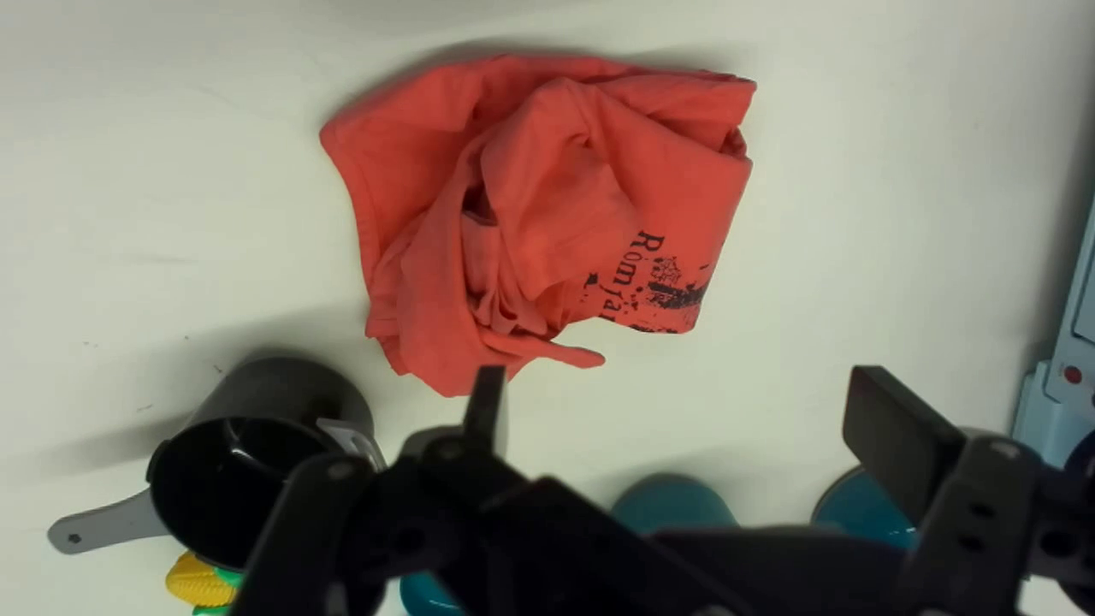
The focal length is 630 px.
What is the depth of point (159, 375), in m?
0.405
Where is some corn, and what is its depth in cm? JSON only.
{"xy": [196, 583], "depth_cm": 41.7}
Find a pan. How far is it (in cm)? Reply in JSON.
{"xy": [234, 479], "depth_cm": 41.5}
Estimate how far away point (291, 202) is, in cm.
37.3
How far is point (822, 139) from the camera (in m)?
0.407
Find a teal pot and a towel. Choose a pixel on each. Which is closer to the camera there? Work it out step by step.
Teal pot: pixel (674, 501), depth ≈ 47.4 cm
Towel: pixel (557, 171), depth ≈ 32.9 cm
Compare the depths: 32.9 < 47.4
Closer to the camera: towel
